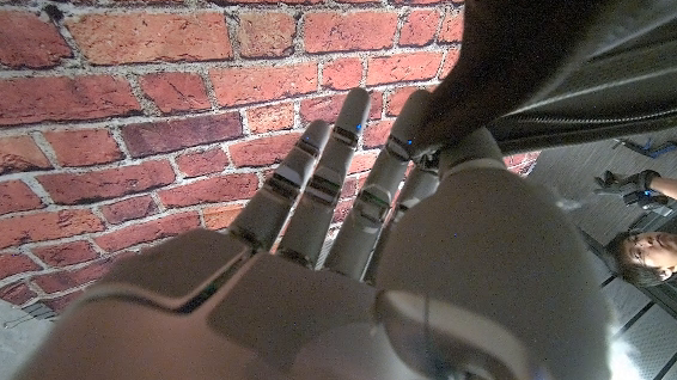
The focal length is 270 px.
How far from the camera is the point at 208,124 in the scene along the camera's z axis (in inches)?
19.62

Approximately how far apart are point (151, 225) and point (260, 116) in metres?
0.320

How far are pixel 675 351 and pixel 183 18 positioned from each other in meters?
2.603

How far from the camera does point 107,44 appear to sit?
1.300 feet

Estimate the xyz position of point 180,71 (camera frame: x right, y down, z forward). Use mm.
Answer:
(-238, -165, 436)

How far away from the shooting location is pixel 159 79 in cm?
43.5

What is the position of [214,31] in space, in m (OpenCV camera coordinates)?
(-0.179, -0.213, 0.421)

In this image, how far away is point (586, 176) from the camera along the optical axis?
5.443 feet

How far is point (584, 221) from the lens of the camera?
174.1 centimetres

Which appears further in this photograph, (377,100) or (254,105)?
(377,100)

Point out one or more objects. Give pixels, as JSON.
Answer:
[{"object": "person", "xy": [672, 247]}]

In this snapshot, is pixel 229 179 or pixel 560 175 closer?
pixel 229 179

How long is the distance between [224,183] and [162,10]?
28.4cm

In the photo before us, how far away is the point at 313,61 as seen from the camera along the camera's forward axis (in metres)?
0.493

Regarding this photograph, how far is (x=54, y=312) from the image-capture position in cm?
64.3

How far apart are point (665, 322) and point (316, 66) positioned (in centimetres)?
242.6

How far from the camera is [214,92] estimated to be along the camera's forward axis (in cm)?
46.9

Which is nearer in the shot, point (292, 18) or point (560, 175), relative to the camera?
point (292, 18)
